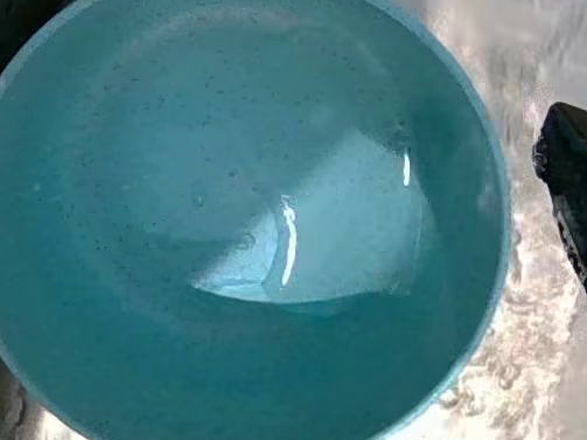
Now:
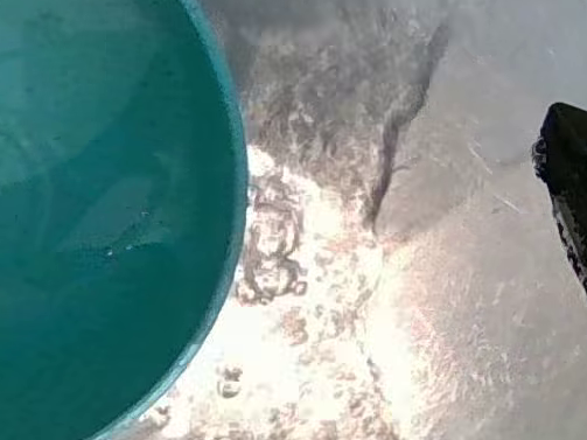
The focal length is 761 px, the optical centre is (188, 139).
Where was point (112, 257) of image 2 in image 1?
[343, 300]
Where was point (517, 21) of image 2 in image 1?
out of view
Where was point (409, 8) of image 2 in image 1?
out of view
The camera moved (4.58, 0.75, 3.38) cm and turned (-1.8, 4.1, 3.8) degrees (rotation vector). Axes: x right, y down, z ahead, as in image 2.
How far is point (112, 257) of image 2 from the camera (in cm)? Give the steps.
Same point in image 1: (343, 300)
Lens distortion: small
Corrected for the turn = (343, 300) rotated by (1.8, -4.1, -3.8) degrees = (296, 265)
Parallax in x = 296 - 112 = 184 px
Pixels from centre = 296 - 188 = 108 px
Depth = (focal length * move right - pixels from centre * move ahead) / parallax = (761 * 4.58 - 108 * 3.38) / 184 = (3485.38 - 365.04) / 184 = 3120.34 / 184 = 17.0 cm
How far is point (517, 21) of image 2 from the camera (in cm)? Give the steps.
Same point in image 1: out of view, so can't triangulate
Depth by eye: about 17.1 cm
